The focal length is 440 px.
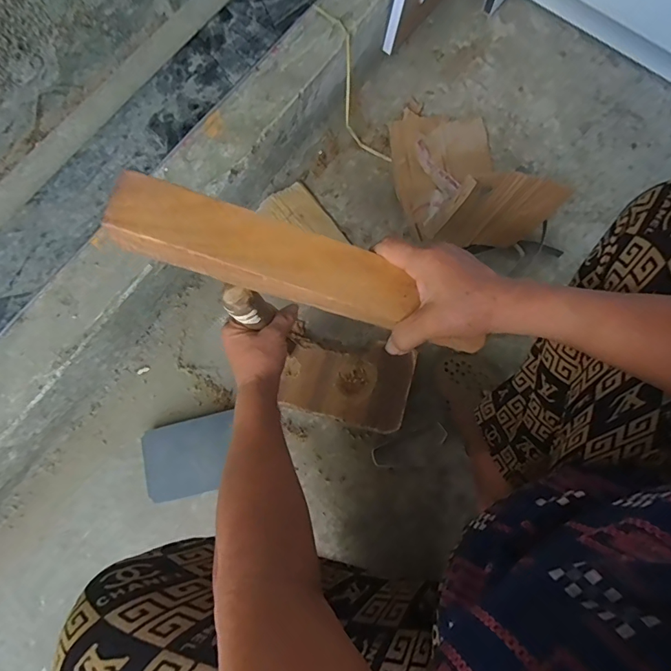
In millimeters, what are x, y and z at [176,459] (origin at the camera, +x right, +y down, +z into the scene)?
(-211, 165, 587)

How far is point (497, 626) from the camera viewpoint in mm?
196

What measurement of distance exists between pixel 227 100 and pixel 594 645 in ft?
2.199

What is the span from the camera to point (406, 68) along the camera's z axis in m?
0.766

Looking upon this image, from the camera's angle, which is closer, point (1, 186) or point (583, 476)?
point (583, 476)

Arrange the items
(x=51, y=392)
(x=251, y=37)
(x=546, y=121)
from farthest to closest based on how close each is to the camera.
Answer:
(x=546, y=121) → (x=251, y=37) → (x=51, y=392)

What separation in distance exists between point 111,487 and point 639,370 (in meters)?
0.637

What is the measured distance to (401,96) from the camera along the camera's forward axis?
75.6cm

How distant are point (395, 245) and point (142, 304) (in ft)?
1.293

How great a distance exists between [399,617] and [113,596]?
0.207 m

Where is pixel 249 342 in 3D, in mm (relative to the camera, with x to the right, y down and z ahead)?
(-88, 7, 454)

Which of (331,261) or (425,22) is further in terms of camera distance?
(425,22)

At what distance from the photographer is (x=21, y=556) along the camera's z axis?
59.7cm

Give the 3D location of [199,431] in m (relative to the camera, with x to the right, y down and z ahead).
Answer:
(-0.182, 0.129, 0.594)

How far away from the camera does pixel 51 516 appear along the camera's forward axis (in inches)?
23.96

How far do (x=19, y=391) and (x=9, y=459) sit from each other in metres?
0.099

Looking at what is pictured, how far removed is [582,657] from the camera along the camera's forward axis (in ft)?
0.544

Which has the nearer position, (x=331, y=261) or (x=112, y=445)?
(x=331, y=261)

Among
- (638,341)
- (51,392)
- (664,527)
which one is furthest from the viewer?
(51,392)

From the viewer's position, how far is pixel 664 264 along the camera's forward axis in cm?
34.6

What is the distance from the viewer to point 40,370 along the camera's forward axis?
53.4cm

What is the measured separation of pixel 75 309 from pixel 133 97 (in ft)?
0.989

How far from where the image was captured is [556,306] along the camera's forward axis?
0.321 meters
